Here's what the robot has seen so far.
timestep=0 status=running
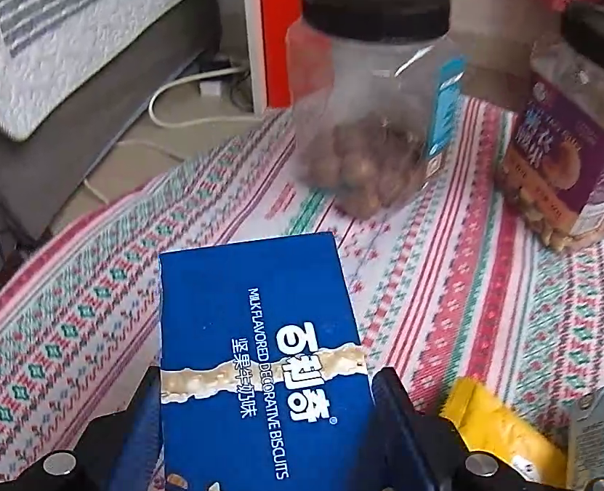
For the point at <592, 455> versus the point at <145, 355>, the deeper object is the point at <145, 355>.
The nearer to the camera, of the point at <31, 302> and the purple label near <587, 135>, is the purple label near <587, 135>.
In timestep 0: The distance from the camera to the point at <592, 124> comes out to 228 millimetres.
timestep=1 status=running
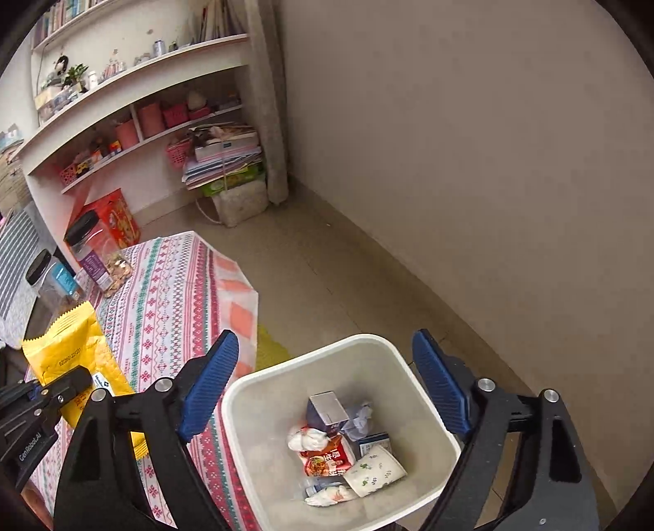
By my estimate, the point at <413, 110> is 403 millimetres from the camera.
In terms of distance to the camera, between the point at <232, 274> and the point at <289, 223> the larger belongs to the point at <289, 223>.
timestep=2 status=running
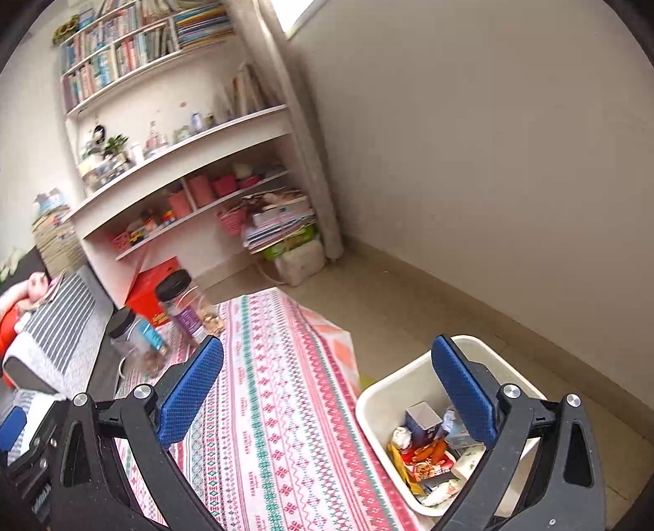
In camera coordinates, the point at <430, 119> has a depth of 507 millimetres.
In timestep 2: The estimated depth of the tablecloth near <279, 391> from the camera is 376 millimetres.
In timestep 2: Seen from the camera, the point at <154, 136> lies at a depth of 871 millimetres.
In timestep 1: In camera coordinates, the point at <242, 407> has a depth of 267 millimetres.
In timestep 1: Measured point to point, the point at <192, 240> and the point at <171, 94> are 852 millimetres apart.
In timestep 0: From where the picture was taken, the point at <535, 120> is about 279 millimetres away.
